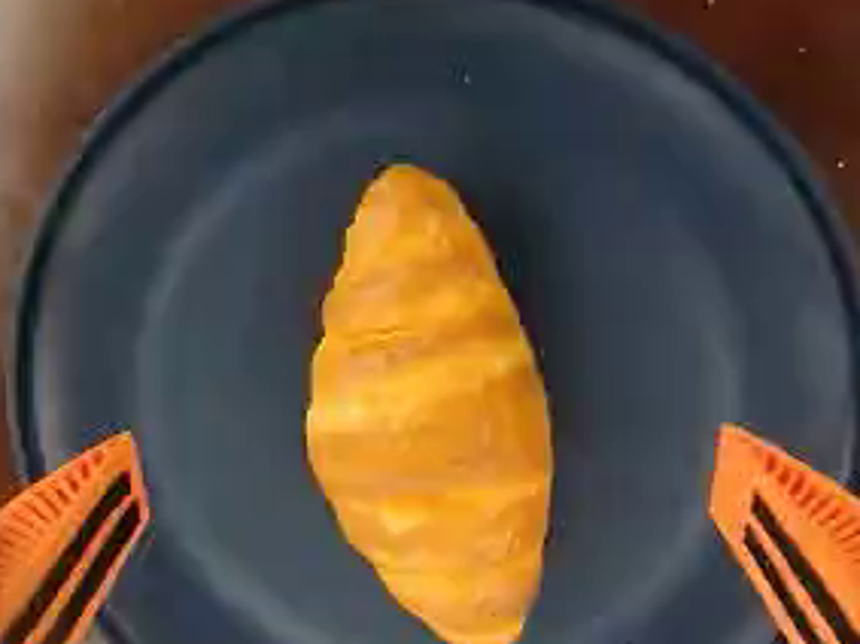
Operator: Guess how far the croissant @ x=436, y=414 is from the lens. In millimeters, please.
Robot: 182 millimeters
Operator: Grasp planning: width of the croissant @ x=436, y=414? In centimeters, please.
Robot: 6.4 centimeters
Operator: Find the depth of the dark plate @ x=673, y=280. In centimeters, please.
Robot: 21.0 centimeters
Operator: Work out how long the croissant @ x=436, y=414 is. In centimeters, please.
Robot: 12.8 centimeters
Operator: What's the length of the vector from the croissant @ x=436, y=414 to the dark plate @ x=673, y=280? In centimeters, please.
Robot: 8.2 centimeters
